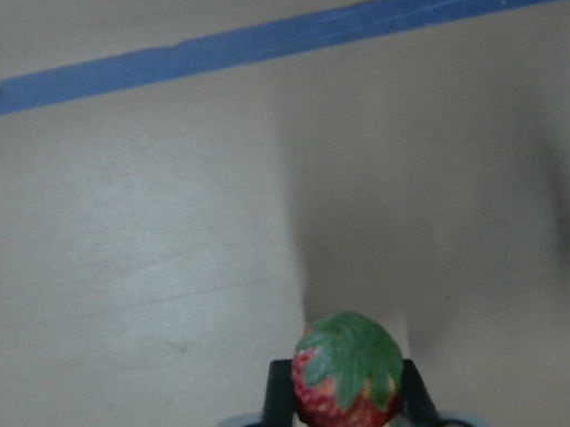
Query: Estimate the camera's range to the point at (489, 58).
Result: 14.4 centimetres.
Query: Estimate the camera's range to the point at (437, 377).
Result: 17.2 centimetres.
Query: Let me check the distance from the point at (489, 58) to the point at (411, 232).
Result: 5.6 centimetres.
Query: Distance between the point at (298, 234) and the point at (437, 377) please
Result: 6.9 centimetres.
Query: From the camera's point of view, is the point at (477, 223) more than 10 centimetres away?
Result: Yes.
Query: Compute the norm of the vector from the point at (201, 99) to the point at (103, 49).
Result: 3.2 centimetres.
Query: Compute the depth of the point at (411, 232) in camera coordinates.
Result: 16.0 centimetres.
